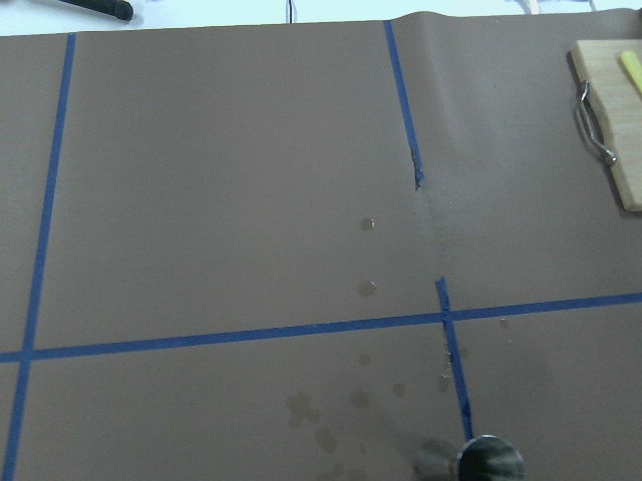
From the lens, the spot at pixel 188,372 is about 17.1 inches away.
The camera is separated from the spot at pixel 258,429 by 16.5 inches.
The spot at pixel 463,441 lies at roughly 16.7 inches from the camera.
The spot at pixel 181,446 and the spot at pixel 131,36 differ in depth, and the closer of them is the spot at pixel 181,446.
